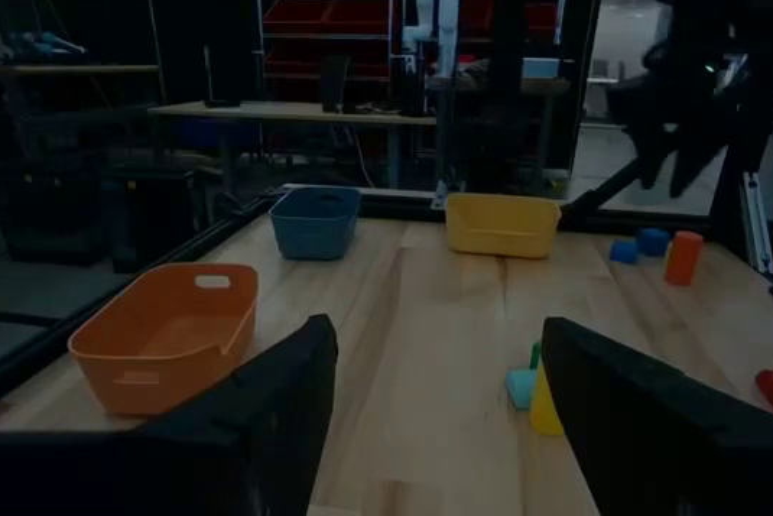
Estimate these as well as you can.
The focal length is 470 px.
Would the orange bin located at [162, 343] be cut away before the middle if you cropped the photo bit by bit from its right side?
Answer: no
Does the orange bin located at [162, 343] lie within pixel columns 0 to width / 2?
Answer: yes
